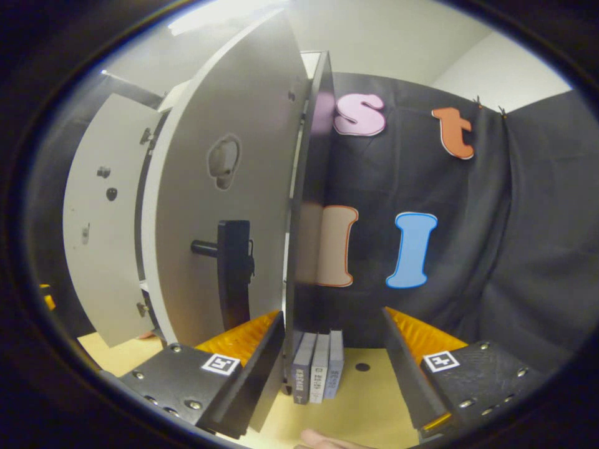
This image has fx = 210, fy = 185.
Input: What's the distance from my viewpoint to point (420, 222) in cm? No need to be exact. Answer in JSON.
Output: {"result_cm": 60}
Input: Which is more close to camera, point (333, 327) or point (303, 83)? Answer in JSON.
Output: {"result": "point (303, 83)"}
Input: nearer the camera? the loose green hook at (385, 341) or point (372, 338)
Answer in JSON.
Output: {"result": null}
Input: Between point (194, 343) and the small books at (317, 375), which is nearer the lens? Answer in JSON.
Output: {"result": "point (194, 343)"}
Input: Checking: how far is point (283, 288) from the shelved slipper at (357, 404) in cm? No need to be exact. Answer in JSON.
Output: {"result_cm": null}
